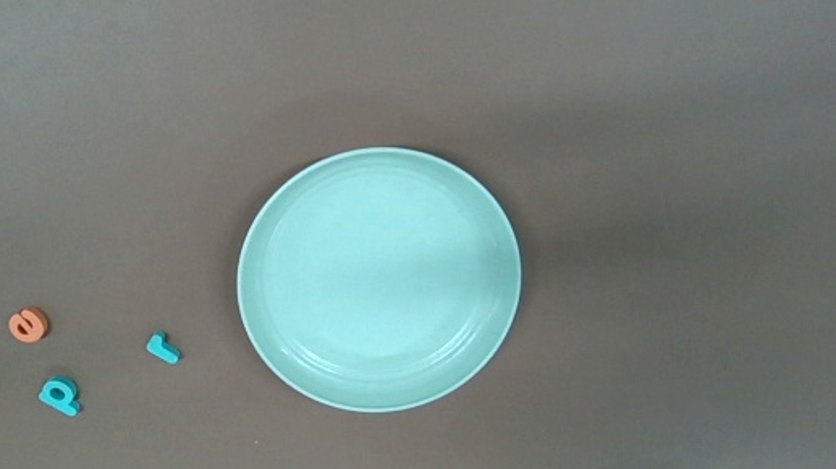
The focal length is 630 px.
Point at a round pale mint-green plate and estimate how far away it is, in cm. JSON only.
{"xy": [380, 266], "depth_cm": 45.6}
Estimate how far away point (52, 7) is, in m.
0.39
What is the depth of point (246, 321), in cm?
44.1
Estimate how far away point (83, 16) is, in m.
0.40
